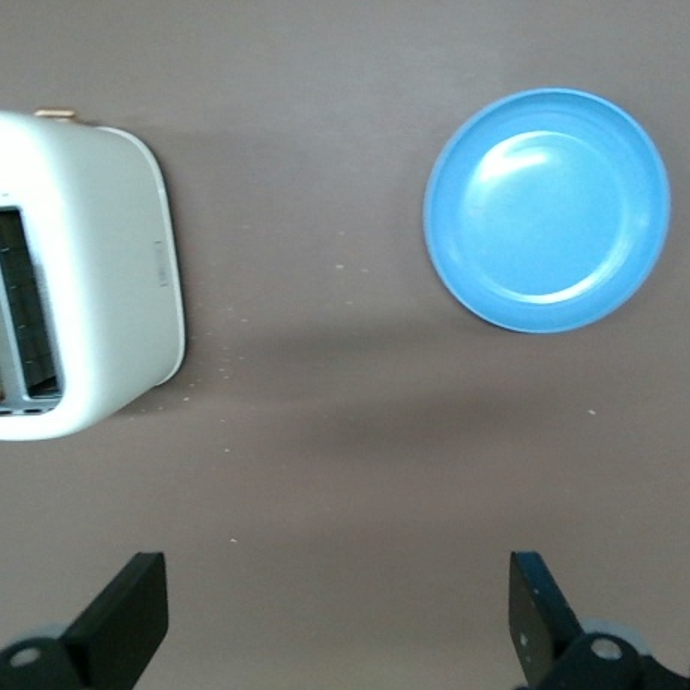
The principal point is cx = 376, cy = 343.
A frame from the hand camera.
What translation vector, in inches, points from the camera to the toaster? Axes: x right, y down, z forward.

[-8.0, -3.5, 14.4]

